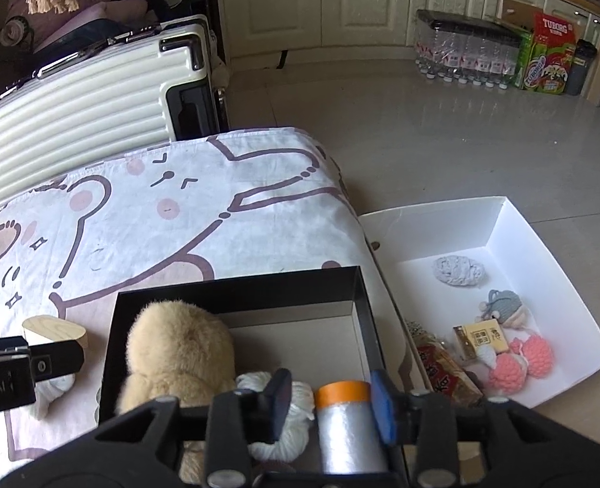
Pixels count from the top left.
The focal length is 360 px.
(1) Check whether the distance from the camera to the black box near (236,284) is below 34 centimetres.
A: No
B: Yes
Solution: B
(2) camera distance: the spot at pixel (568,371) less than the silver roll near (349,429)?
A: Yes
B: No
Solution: B
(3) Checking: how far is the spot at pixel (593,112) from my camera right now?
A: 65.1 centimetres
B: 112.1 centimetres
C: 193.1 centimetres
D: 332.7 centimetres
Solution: B
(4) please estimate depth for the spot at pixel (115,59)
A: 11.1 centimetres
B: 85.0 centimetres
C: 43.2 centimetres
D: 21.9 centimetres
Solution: C
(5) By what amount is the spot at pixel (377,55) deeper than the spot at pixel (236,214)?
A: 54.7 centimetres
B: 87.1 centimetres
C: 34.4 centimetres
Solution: B
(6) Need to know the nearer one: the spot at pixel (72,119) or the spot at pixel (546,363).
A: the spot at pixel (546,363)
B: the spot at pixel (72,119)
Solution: A
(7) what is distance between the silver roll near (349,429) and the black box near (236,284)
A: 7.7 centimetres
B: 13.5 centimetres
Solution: B
